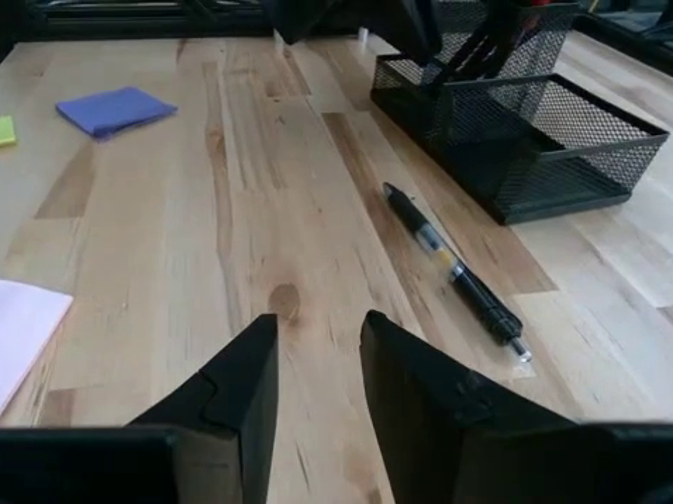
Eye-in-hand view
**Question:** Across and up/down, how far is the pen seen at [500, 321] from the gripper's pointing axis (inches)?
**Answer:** Move the gripper 3.8 in to the right and 2.1 in down.

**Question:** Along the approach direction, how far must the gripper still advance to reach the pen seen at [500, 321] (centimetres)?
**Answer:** 10.1 cm in the pointing direction.

